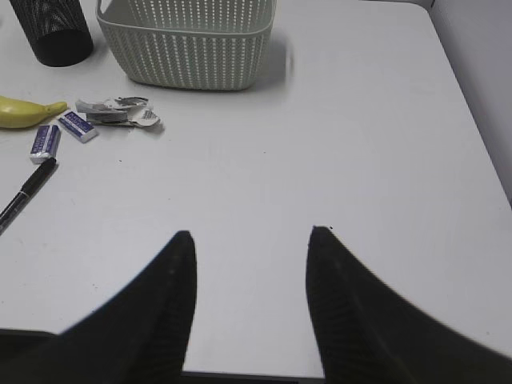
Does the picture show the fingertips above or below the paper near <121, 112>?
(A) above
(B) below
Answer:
(B)
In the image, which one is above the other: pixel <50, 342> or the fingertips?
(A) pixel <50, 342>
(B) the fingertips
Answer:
(B)
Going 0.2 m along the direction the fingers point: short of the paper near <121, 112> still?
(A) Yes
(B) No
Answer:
(A)
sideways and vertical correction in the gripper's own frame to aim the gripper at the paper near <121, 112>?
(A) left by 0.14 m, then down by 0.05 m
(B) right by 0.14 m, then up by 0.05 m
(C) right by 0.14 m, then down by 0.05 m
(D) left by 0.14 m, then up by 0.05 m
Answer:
(A)
